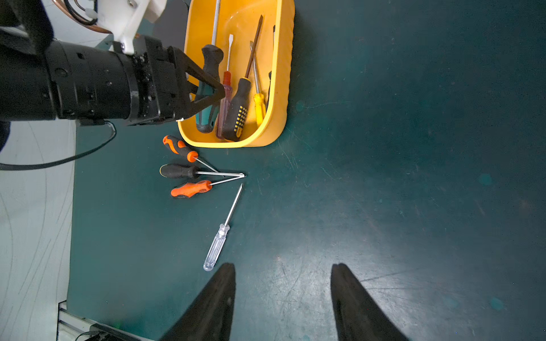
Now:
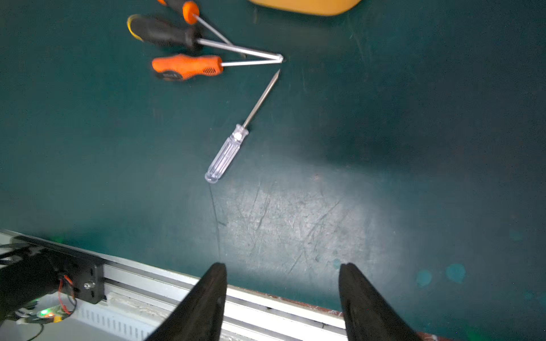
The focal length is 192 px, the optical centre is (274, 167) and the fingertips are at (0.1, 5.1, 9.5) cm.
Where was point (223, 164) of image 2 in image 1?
[215, 255]
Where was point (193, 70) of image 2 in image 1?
[193, 192]
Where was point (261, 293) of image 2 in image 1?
out of view
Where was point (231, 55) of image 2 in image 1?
[216, 177]
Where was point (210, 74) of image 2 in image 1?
[203, 191]
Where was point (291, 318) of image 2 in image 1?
out of view
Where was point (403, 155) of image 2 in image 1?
[335, 234]
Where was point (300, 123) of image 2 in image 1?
[261, 217]
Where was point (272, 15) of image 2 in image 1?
[236, 150]
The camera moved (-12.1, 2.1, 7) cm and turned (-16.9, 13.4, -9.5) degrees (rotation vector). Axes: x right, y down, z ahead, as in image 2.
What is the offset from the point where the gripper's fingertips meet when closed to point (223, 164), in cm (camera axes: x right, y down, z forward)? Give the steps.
Match in image 1: (215, 255)
Lens distortion: small
Corrected for the turn = (215, 255) rotated by (16.9, -13.4, 9.5) degrees = (158, 184)
Shift in x = 158 - 223 = -65 px
Pixels from centre = 158 - 274 = -116 px
Depth = (focal length · move right - pixels from centre · move ahead) / shift = (192 · (-12.1) - (-116) · 7) / (-65) = (-2323.2 - (-812)) / (-65) = -1511.2 / (-65) = 23.2 cm
Right of the camera = (x - centre x) · depth / focal length = (223 - 274) · 23.2 / 192 = -6.2 cm
Down from the camera = (y - centre y) · depth / focal length = (164 - 167) · 23.2 / 192 = -0.4 cm
From the fingertips = (right, down, depth) - fingertips = (-6.2, -0.4, 23.2) - (0.1, 5.1, 9.5) = (-6.3, -5.5, 13.7) cm
Would the fingertips close on that exact spot? no
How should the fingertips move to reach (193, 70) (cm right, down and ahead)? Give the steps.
Match in image 1: (193, 192)
Lens distortion: small
Corrected for the turn = (193, 192) rotated by (16.9, -13.4, 9.5) degrees = (132, 114)
Shift in x = 132 - 193 = -61 px
Pixels from centre = 132 - 274 = -142 px
Depth = (focal length · move right - pixels from centre · move ahead) / shift = (192 · (-12.1) - (-142) · 7) / (-61) = (-2323.2 - (-994)) / (-61) = -1329.2 / (-61) = 21.8 cm
Right of the camera ≈ -9.2 cm
Down from the camera ≈ -10.3 cm
From the fingertips = (right, down, depth) - fingertips = (-9.2, -10.3, 21.8) - (0.1, 5.1, 9.5) = (-9.3, -15.4, 12.3) cm
Would the fingertips close on that exact spot? no
